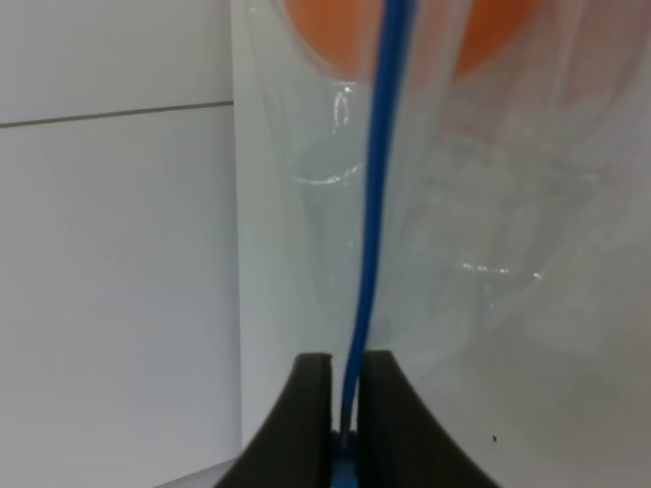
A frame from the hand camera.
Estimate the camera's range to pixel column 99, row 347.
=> around 37.5 cm
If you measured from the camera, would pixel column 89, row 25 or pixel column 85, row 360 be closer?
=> pixel column 89, row 25
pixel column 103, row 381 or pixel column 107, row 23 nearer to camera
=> pixel column 107, row 23
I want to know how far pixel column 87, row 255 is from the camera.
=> around 35.1 cm
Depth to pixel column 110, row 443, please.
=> around 40.3 cm
